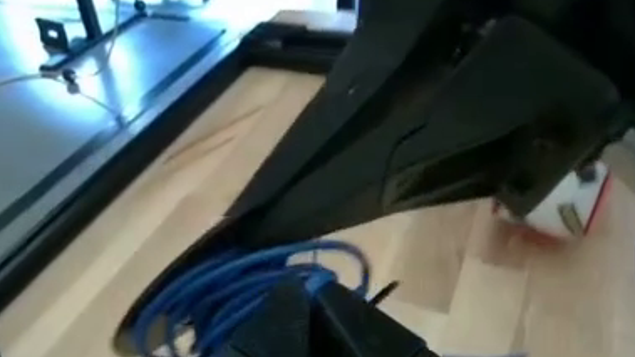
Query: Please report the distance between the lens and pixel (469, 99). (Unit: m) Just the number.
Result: 0.125
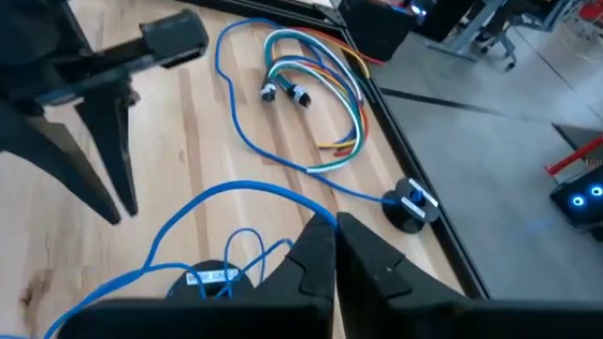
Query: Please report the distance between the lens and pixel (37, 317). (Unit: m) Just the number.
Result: 0.246
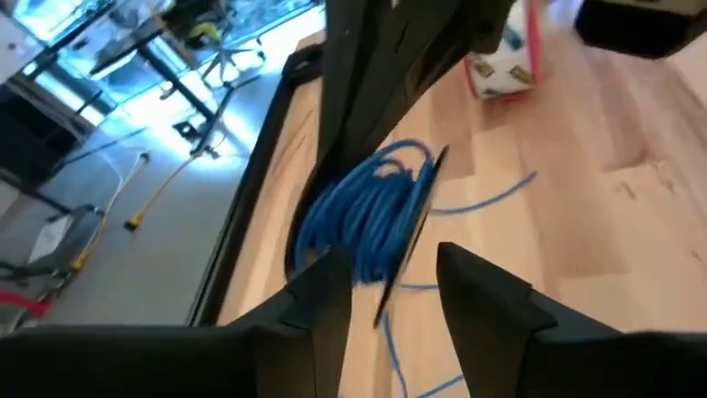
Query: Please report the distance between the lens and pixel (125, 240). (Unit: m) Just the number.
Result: 2.321
